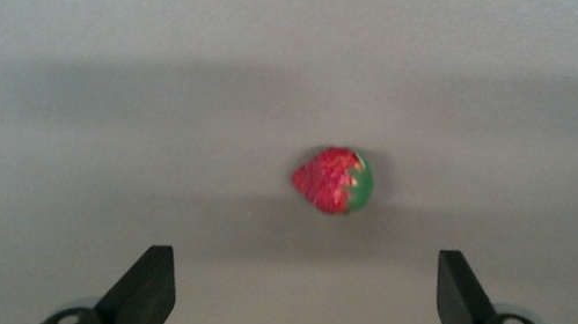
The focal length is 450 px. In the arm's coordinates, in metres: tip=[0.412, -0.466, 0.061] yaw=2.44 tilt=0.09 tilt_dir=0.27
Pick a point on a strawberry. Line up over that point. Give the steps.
Strawberry: pixel (335, 181)
Where the gripper would land: (321, 206)
Gap right in the image: about 0.009 m
Gap up in the image: about 0.022 m
Image right, in the arm's axes = (cos(yaw), sin(yaw)) = (cos(2.44), sin(2.44)) = (-0.764, 0.645)
Image up, in the arm's axes = (-sin(yaw), cos(yaw)) = (-0.645, -0.764)
Move = gap right * image right + gap up * image up = 0.009 * (-0.764, 0.645) + 0.022 * (-0.645, -0.764) = (-0.021, -0.011) m
New position = tip + move = (0.412, -0.466) + (-0.021, -0.011) = (0.391, -0.477) m
Length of the move = sqrt((-0.021)^2 + (-0.011)^2) = 0.024 m
Lined up already (within 0.02 m)? 0.024 >= 0.02, so no
